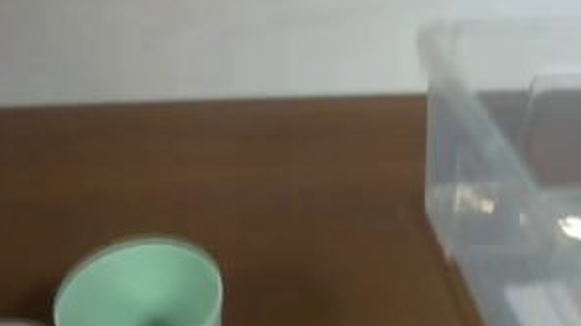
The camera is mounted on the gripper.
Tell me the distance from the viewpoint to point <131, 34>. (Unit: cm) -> 61.4 cm.
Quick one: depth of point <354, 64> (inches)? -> 25.2 in.
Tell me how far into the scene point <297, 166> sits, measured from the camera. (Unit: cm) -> 54.2 cm.
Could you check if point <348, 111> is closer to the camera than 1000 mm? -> Yes.
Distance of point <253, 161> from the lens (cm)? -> 55.2 cm.
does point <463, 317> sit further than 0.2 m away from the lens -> Yes.
